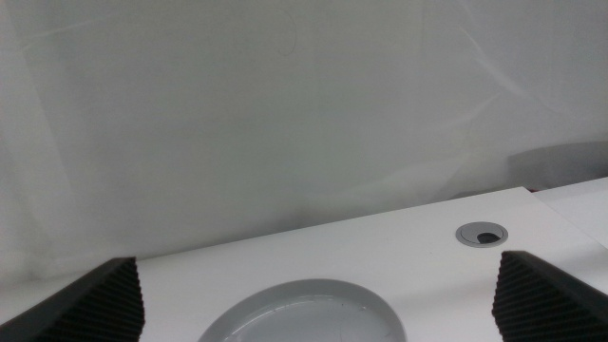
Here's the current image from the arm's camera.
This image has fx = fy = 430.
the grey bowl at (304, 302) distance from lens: 17.3 in
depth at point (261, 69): 21.9 in
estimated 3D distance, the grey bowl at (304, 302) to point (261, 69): 11.6 in
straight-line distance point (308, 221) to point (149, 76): 11.6 in
